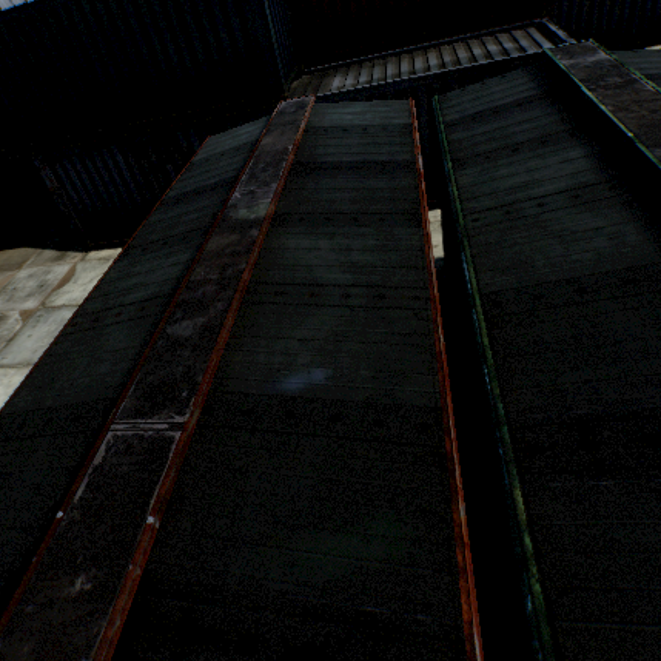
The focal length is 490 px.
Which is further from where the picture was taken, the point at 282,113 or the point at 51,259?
the point at 51,259

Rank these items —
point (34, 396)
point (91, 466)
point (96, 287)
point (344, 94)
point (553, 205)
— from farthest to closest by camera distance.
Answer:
point (344, 94), point (96, 287), point (553, 205), point (34, 396), point (91, 466)

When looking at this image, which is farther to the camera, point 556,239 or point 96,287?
point 96,287

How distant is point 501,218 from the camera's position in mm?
4231

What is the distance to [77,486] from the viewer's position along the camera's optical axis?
2520 mm

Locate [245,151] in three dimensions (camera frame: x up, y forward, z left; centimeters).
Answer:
(241, 635, 114)

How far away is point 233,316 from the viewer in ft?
11.2

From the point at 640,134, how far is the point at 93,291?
16.6 ft

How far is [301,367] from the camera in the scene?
322 centimetres

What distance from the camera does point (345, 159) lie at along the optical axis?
5.60 meters

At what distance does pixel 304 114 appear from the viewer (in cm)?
640

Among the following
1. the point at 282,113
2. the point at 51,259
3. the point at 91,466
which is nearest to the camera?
the point at 91,466

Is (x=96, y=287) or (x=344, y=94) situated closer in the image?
(x=96, y=287)

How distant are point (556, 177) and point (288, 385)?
3.06 meters

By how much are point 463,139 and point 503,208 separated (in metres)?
1.69

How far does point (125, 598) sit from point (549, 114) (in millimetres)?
5675

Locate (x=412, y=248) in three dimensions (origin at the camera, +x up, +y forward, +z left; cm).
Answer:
(70, 418, -67)

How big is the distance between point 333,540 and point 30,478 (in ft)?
6.26

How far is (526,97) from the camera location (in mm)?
5849

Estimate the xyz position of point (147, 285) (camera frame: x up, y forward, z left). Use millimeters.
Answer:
(412, 4345, 1686)

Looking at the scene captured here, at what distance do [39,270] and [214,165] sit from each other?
9.38 meters

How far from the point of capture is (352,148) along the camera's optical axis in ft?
19.1

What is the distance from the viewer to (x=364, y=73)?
35.6ft
